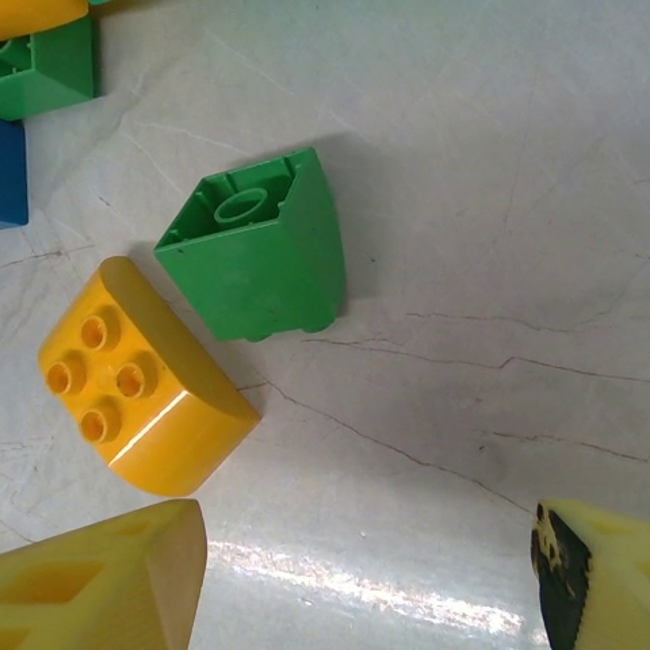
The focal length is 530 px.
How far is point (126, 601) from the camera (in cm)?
6.5
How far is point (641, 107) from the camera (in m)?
0.11
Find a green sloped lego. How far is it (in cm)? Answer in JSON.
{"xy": [257, 264], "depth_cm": 11.0}
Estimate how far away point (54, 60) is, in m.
0.14
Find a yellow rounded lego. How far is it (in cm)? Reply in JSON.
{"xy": [142, 393], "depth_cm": 12.5}
